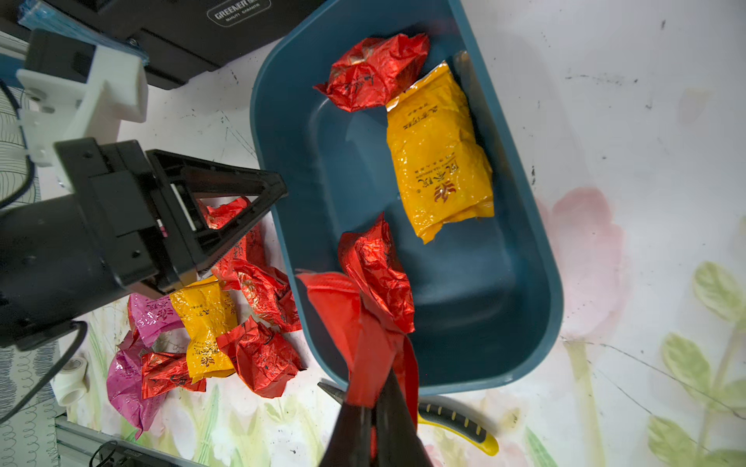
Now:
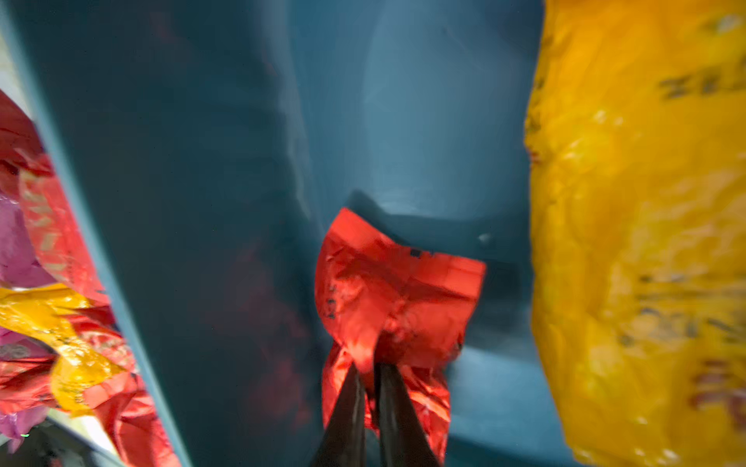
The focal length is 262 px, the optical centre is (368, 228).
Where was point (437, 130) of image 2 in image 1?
[373, 160]
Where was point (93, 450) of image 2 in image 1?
[180, 465]
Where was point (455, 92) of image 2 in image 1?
[376, 146]
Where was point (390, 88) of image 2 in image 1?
[355, 150]
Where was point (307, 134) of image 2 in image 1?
[327, 174]
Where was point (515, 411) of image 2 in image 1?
[433, 271]
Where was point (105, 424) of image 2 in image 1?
[227, 354]
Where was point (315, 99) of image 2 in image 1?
[329, 161]
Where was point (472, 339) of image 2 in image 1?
[406, 241]
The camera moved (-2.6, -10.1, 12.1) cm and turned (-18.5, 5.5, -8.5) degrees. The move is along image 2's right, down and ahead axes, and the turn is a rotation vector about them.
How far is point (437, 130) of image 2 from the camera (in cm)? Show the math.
In image 1: (373, 160)
Lens distortion: small
Corrected for the turn = (373, 160) rotated by (18.5, -5.5, 8.5) degrees = (365, 58)
Parallax in x = 365 - 437 = -72 px
Pixels from centre = 365 - 368 = -3 px
Depth = (focal length * move right - pixels from centre * move ahead) / parallax = (262 * (-2.6) - (-3) * 12.1) / (-72) = (-681.2 - (-36.3)) / (-72) = -644.9 / (-72) = 9.0 cm
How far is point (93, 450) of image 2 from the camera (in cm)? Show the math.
In image 1: (180, 465)
Lens distortion: small, but non-square pixels can throw off triangulation
Depth by eye ≈ 31.3 cm
